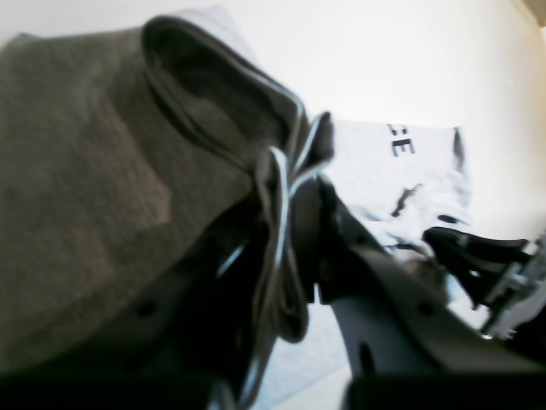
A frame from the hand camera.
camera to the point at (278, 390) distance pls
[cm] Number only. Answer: 20.8
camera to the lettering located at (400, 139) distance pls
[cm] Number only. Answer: 35.1
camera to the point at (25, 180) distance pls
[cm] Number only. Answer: 14.0
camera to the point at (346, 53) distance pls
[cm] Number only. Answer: 31.3
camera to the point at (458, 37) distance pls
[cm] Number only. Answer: 48.3
